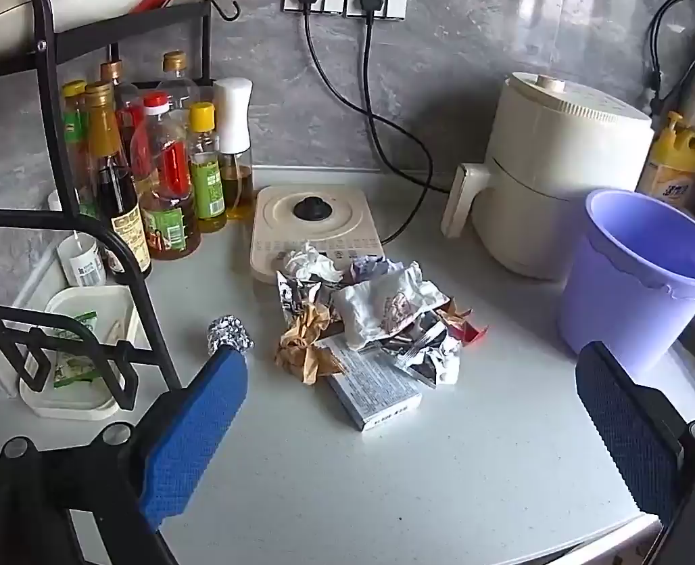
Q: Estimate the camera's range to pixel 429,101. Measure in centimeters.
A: 59.7 cm
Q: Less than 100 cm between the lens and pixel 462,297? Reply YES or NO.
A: YES
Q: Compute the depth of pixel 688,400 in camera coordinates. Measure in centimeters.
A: 36.6 cm
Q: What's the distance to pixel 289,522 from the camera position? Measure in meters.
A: 0.293 m
